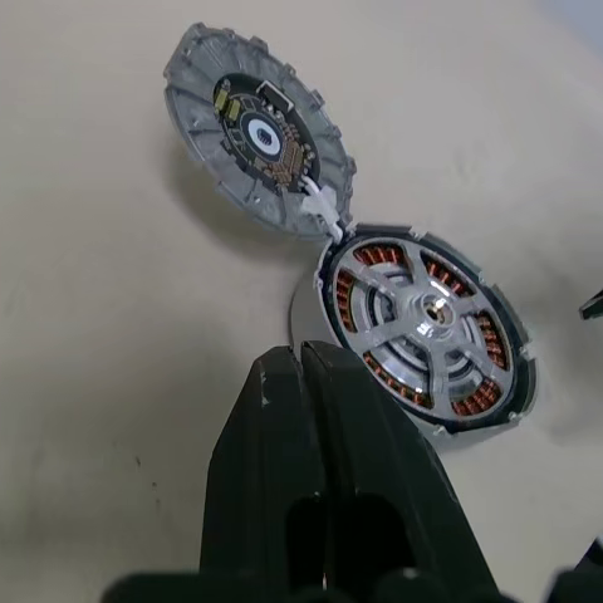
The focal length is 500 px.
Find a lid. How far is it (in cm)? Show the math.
Location: (263, 135)
Edge pixels: (175, 52), (349, 219)
Apparent span = √((349 - 175)² + (219 - 52)²) = 241 px
Actual span ≈ 8.8 cm
Depth = focal length × actual span / apparent span = 500 × 8.8 / 241 = 18.3 cm
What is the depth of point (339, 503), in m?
0.062
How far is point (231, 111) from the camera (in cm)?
17.7
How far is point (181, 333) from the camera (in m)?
0.170
